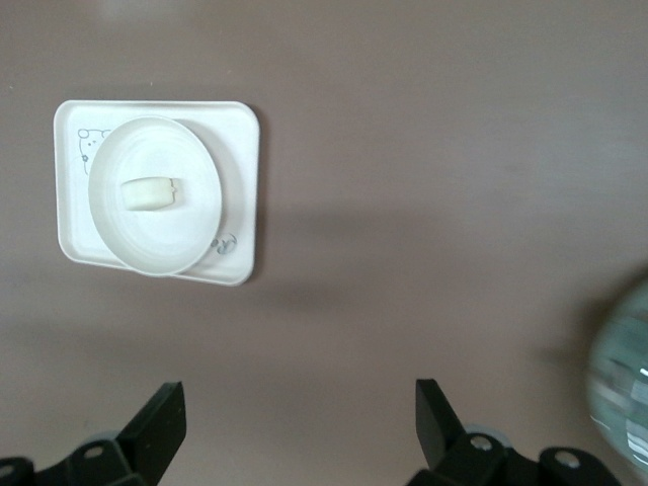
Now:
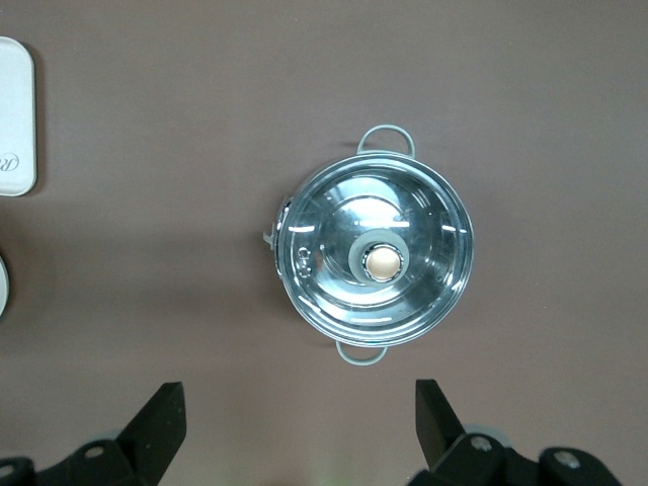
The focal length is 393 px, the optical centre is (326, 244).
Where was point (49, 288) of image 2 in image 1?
[262, 390]
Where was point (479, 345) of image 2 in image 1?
out of view
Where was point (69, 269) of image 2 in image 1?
[285, 371]
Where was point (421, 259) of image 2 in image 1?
out of view
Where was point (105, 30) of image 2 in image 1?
[344, 77]
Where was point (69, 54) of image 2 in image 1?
[298, 111]
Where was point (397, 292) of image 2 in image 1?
out of view
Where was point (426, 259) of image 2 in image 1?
out of view
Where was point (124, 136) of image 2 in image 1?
[360, 210]
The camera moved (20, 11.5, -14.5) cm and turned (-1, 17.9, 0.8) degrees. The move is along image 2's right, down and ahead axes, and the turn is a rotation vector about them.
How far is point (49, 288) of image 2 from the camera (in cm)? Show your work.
In image 1: (262, 390)
Lens distortion: small
With the camera's turn undone = (262, 390) rotated by (1, -17.9, -0.8) degrees = (128, 399)
Shift in y = 399 − 288 = 111 px
Pixels from centre = 399 − 244 = 155 px
Depth = (focal length × move down − pixels from centre × move ahead) / shift = (393 × 11.5 − 155 × (-14.5)) / 111 = (4519.5 − (-2247.5)) / 111 = 6767 / 111 = 61.0 cm
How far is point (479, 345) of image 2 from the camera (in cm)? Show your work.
In image 1: out of view, so can't triangulate
Estimated depth ≈ 64.0 cm
